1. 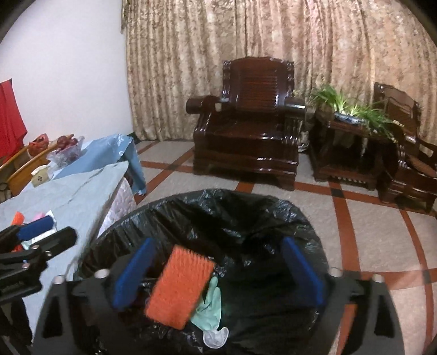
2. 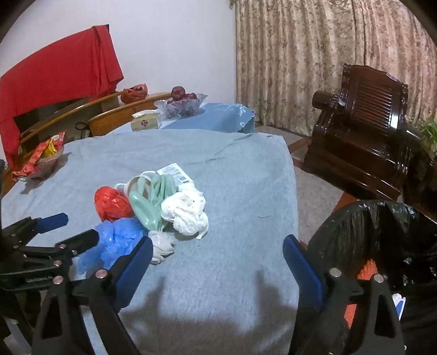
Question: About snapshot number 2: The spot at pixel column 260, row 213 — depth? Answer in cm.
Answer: 22.6

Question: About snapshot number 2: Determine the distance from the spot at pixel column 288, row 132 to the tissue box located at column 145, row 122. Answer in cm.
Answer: 186.1

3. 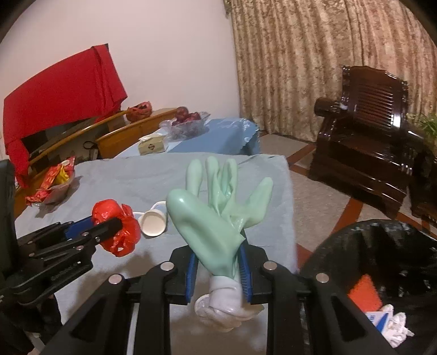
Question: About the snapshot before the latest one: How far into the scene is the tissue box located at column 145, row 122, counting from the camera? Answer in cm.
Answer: 63.2

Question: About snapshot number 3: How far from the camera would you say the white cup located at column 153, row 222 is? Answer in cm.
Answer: 29.6

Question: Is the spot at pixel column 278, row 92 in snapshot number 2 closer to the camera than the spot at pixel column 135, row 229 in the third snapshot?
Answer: no

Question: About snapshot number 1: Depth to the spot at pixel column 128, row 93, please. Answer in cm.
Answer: 219.9

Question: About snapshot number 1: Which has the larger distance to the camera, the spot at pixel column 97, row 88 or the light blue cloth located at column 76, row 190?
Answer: spot at pixel column 97, row 88

